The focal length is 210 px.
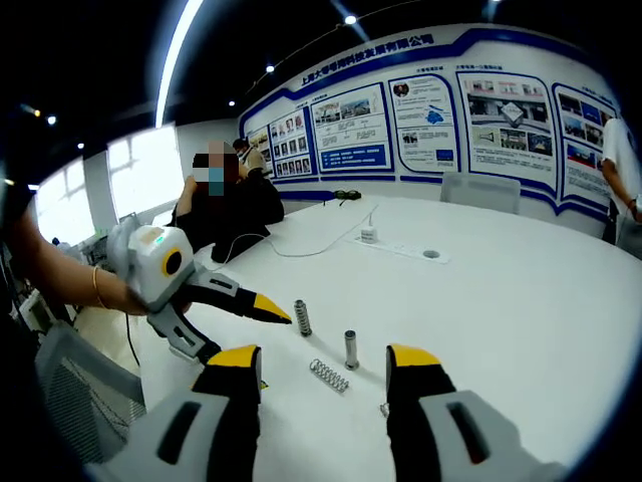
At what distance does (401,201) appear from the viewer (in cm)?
96.0

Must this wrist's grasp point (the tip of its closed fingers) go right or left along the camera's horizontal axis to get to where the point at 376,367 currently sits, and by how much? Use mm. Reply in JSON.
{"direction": "right", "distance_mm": 57}

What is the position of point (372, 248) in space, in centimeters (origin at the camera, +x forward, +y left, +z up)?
(51.4, -11.9, 0.0)

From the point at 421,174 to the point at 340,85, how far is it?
4.981 feet

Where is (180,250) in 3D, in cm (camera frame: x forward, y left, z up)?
(15.6, 12.8, -0.2)

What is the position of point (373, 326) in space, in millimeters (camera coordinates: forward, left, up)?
(277, -69, -110)

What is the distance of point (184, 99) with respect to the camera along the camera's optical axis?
265.1 centimetres

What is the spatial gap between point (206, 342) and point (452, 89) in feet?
7.669

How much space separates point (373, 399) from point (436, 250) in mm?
388

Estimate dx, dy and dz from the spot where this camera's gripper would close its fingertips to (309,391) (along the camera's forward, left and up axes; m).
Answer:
(0.069, 0.021, -0.095)

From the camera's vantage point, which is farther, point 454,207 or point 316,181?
point 316,181

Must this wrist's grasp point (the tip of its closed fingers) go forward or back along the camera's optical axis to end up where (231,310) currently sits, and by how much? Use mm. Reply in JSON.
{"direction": "forward", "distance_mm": 83}

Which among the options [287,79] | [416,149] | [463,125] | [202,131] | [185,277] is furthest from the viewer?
[202,131]

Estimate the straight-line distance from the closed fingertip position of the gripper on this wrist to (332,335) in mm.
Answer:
158

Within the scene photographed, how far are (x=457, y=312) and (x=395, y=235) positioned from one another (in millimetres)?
342

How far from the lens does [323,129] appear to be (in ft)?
8.432

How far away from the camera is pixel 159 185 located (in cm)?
326.0

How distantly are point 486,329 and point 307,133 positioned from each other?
3195 mm

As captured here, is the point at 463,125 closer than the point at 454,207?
No

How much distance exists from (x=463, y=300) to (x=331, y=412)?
0.862 ft

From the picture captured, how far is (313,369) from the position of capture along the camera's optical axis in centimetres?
22.3

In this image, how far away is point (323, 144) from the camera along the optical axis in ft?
8.817

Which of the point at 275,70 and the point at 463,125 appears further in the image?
the point at 275,70

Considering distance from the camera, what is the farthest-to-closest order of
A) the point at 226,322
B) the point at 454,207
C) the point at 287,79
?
the point at 287,79 → the point at 454,207 → the point at 226,322

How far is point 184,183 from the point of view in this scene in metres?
3.648

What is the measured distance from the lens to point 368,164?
2.355m

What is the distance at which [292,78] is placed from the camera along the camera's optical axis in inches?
98.61
